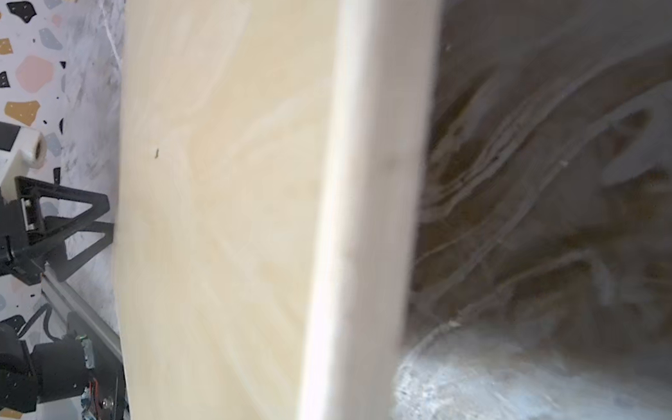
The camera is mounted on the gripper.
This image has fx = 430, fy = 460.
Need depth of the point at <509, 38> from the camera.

0.179 m

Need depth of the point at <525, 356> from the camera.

0.171 m

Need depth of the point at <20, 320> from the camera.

0.645 m

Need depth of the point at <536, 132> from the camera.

0.172 m

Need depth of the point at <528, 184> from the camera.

0.172 m

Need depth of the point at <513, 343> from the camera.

0.173 m

